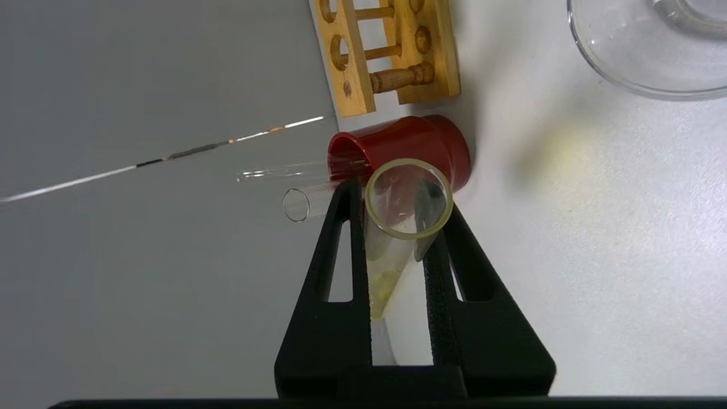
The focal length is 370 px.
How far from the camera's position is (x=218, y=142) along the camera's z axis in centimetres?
40.2

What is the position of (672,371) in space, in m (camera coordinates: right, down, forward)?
(0.180, 0.097, 0.209)

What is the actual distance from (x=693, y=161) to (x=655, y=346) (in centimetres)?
11.4

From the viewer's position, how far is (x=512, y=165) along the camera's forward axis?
0.844ft

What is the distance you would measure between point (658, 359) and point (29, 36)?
530mm

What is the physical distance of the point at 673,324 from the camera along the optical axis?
0.656ft

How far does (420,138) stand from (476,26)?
0.270ft

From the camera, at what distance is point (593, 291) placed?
0.236m

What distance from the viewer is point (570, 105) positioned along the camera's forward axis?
0.209 meters

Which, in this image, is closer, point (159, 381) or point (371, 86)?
point (371, 86)

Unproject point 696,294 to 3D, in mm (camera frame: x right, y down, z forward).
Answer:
(173, 48, 187)

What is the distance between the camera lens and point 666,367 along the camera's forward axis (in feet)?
0.694

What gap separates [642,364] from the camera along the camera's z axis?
22.4 centimetres

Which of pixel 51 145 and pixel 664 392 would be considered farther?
pixel 51 145

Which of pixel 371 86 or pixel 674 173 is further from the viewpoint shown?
pixel 371 86

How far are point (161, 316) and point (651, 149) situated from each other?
45.4cm

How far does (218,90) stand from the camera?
15.52 inches
